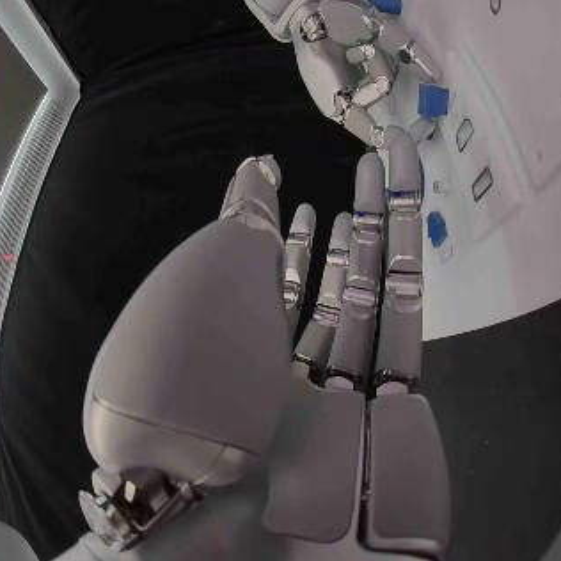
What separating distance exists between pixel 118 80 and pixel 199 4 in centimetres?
57.7

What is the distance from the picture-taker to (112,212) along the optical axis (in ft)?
2.353

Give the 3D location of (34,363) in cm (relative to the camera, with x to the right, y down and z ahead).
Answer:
(-87.9, 30.0, 59.5)

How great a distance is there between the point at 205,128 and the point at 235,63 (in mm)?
331

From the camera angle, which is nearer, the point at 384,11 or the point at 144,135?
the point at 384,11

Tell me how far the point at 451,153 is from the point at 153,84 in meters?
1.210

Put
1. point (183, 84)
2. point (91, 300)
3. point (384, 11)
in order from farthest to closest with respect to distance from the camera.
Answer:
point (183, 84)
point (91, 300)
point (384, 11)

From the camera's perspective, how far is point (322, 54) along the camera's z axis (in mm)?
171

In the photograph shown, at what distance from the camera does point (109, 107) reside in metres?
0.875

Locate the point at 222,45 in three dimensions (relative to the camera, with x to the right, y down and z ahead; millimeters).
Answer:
(-245, -885, 902)

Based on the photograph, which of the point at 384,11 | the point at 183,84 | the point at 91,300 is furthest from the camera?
the point at 183,84

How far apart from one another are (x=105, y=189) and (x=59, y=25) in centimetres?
100.2

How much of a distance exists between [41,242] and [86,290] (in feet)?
1.301

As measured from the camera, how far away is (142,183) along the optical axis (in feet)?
2.417

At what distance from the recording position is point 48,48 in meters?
0.675

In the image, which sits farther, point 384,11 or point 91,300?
point 91,300

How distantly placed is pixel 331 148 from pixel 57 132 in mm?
1403

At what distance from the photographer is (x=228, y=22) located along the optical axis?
0.848m

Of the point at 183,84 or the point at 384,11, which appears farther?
the point at 183,84

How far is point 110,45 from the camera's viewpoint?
840 millimetres

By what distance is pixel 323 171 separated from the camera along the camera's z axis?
0.686 meters

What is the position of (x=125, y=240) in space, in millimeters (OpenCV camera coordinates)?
(-505, -92, 688)

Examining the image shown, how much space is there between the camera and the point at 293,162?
0.704 meters
